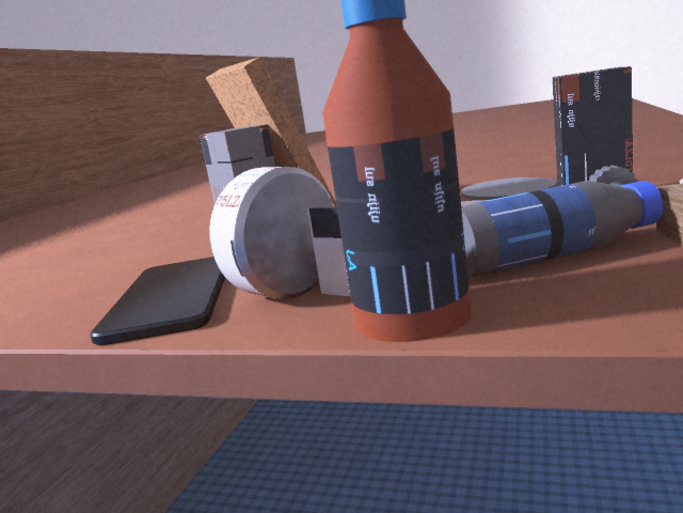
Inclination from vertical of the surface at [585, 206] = 31 deg
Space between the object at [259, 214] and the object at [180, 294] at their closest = 1.8 cm
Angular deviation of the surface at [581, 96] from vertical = 0 deg
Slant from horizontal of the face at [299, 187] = 90 deg
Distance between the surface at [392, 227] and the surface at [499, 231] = 10.2 cm
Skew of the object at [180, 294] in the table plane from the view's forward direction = 3 deg
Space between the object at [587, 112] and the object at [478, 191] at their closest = 4.7 cm
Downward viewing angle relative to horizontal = 15 deg
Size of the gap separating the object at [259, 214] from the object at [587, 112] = 20.5 cm
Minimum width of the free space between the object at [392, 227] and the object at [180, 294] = 9.5 cm
